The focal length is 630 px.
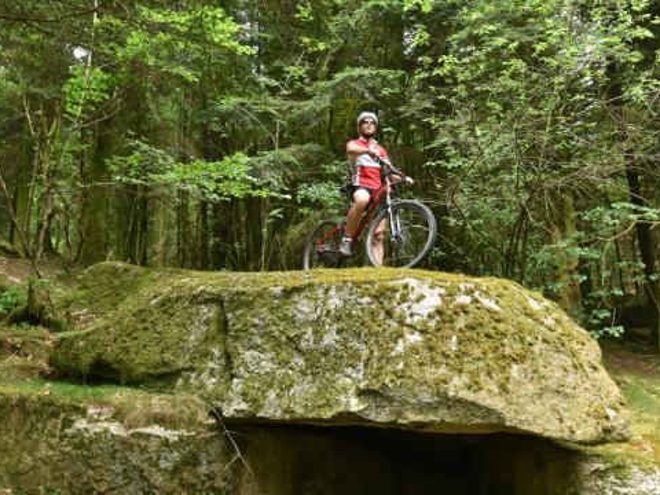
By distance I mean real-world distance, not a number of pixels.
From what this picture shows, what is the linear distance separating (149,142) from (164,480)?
33.6 feet

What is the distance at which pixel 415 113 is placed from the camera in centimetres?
1129

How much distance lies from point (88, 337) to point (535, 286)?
28.1 ft

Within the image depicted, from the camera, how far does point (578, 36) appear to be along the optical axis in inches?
389

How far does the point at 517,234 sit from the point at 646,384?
3595mm

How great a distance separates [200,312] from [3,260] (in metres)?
8.02

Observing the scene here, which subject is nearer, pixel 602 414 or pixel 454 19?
pixel 602 414

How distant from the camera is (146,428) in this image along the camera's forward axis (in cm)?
467

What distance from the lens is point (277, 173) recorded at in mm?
11110

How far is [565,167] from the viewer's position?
30.9 feet

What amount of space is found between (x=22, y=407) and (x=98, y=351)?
0.76m

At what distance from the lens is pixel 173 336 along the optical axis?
5230 millimetres

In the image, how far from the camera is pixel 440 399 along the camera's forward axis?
4442mm

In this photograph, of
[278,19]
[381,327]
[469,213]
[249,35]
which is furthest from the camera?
[249,35]

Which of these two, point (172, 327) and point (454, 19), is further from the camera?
point (454, 19)

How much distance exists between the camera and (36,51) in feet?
19.3

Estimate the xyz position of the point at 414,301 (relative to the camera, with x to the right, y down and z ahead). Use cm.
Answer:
(64, 41, 478)

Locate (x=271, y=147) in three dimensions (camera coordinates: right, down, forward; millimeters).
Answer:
(-1358, -2318, 14622)

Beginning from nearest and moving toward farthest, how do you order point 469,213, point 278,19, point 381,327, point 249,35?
point 381,327
point 278,19
point 469,213
point 249,35

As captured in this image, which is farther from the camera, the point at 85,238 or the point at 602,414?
the point at 85,238

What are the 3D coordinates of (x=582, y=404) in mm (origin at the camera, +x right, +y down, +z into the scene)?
(1930, 1204, 4788)

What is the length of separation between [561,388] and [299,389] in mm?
1994

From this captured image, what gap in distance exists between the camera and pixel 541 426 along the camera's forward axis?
4.57 m
